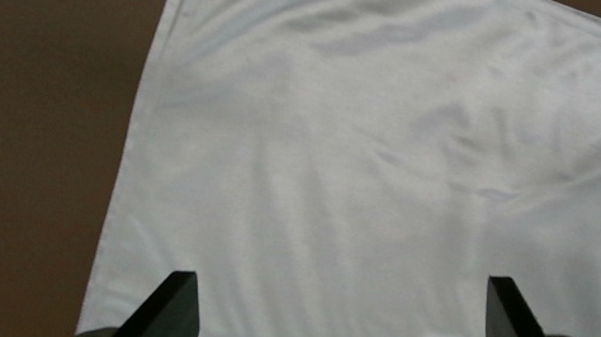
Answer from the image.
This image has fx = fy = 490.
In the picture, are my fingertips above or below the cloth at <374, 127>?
The fingertips appear below the cloth at <374, 127> in the picture.
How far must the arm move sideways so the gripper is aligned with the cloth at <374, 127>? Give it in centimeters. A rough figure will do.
1 cm to the right, more or less.
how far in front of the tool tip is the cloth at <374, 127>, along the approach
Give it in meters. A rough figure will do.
About 0.22 m, forward only.
